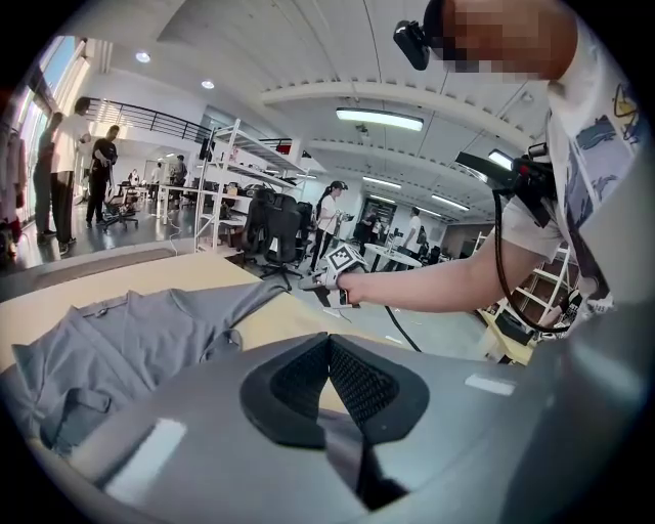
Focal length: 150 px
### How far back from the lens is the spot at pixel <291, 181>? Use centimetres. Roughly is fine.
It's 297 centimetres away.

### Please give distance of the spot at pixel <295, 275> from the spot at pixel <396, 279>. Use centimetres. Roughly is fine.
About 216 centimetres.

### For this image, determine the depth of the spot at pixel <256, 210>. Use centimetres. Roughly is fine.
Its depth is about 168 centimetres.

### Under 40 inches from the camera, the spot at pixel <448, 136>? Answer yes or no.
No.

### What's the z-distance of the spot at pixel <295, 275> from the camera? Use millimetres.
It's about 2379 millimetres away.

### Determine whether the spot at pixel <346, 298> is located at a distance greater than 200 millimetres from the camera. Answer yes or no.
Yes.

